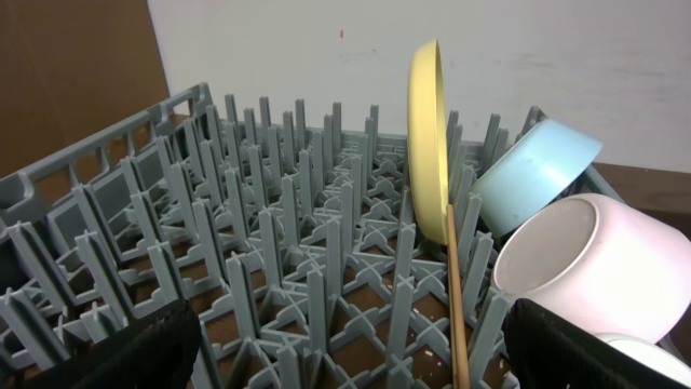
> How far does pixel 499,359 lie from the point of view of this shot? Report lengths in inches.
10.1 inches
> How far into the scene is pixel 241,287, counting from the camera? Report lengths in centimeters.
22.7 centimeters
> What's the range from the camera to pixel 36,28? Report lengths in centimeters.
44.2 centimeters
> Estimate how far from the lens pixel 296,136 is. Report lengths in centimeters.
51.4 centimeters
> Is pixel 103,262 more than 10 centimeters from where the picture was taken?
yep
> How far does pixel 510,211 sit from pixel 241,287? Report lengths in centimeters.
21.4 centimeters
